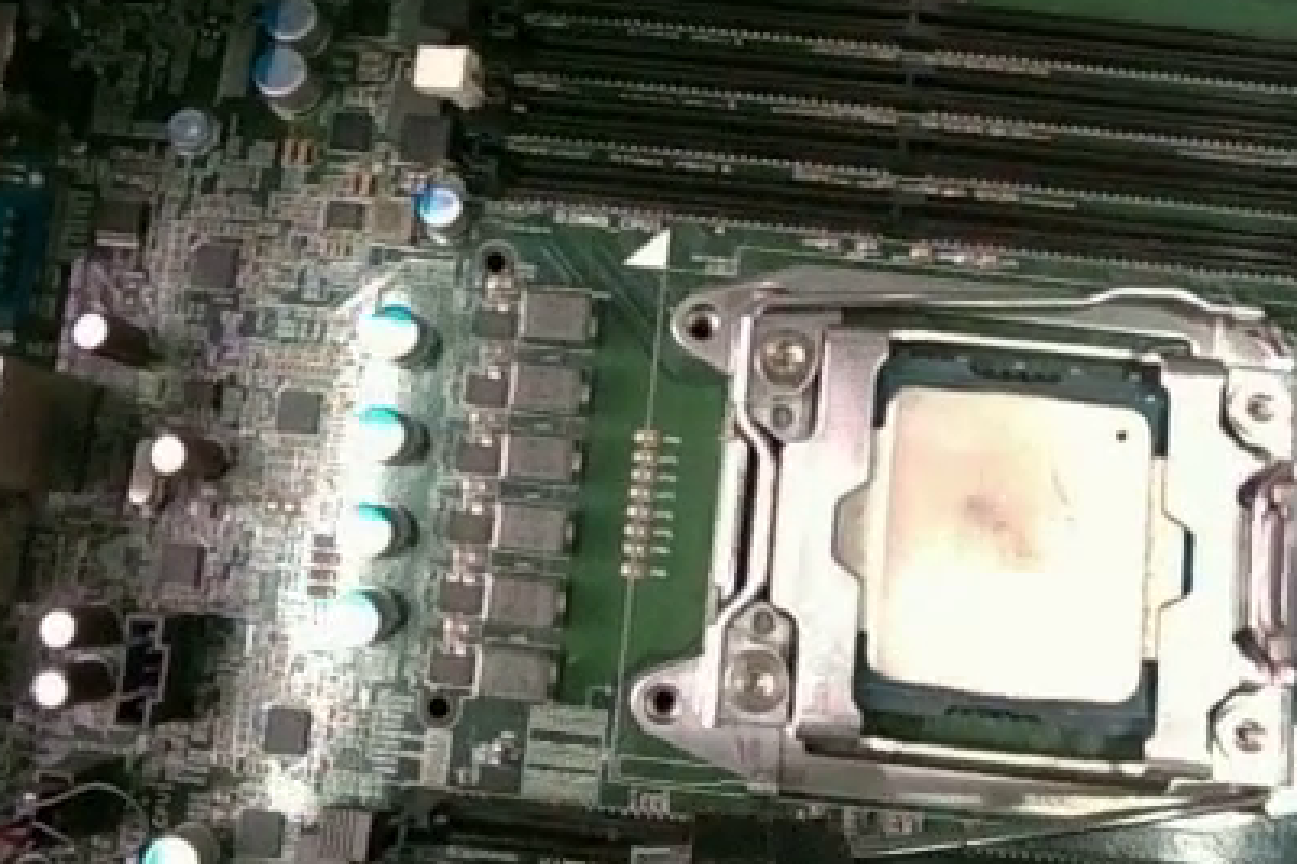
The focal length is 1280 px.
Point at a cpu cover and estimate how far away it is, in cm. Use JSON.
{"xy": [806, 512], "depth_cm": 18.3}
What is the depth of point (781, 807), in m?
0.182
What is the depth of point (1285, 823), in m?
0.182
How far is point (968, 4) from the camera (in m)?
0.198
